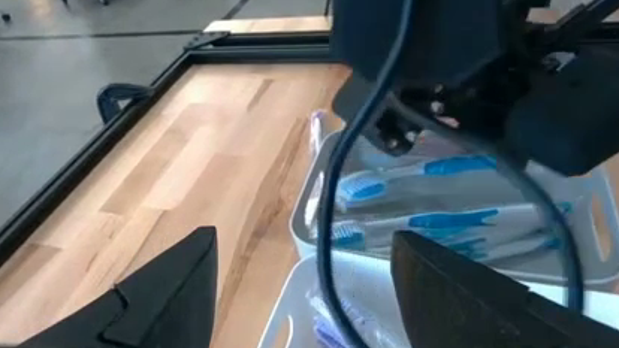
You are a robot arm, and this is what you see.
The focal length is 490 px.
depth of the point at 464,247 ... 0.36 m
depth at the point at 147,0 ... 3.87 m
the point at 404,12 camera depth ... 0.18 m
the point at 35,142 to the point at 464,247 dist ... 2.48 m
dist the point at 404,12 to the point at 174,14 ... 3.69 m
